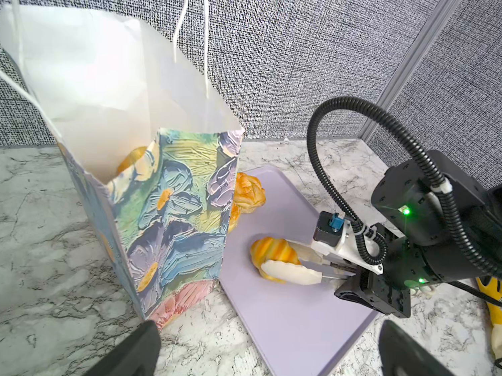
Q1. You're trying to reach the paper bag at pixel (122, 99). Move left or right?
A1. Left.

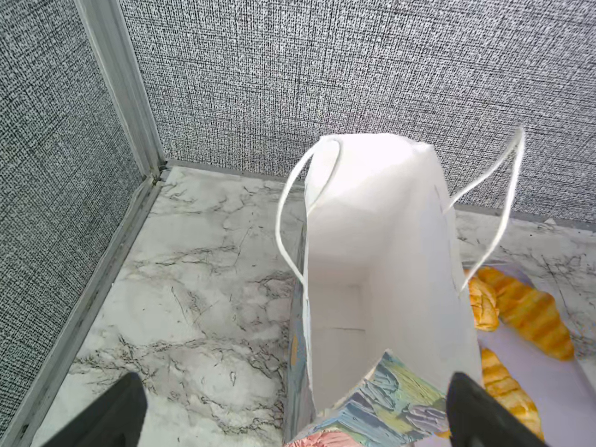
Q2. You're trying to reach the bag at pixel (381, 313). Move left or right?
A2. Right.

